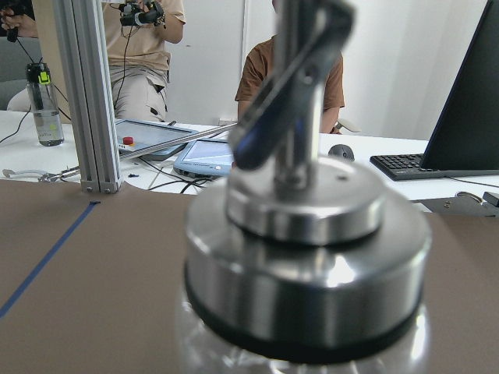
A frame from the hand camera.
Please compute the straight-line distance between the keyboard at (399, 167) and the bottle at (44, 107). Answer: 1.036m
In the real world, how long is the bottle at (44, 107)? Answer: 0.234m
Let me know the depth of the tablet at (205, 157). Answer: 0.990m
